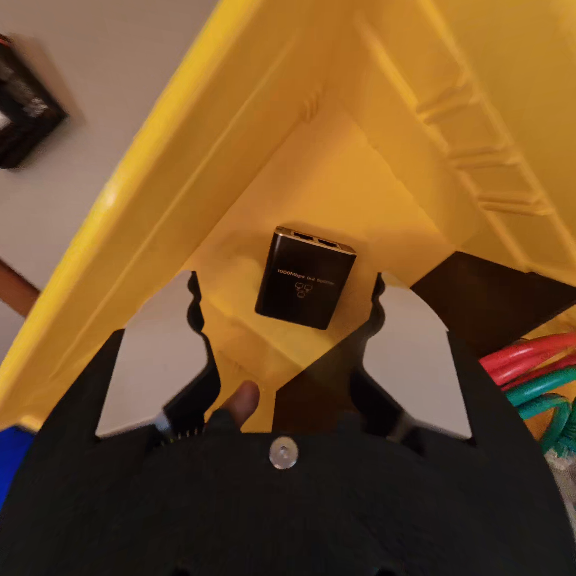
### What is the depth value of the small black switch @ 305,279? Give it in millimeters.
Close to 152 millimeters.

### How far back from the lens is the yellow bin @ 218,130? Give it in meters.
It's roughly 0.070 meters from the lens.

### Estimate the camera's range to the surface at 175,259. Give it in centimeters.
14.4 centimeters from the camera.

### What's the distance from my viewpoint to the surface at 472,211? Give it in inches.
I'd estimate 4.6 inches.

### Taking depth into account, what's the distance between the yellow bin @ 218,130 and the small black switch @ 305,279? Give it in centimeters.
That's roughly 9.6 centimeters.

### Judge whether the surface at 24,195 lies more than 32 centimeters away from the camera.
No.

